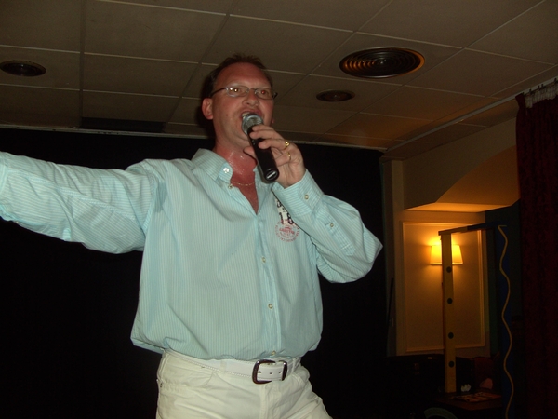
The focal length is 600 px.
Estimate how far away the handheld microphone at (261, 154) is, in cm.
136.3
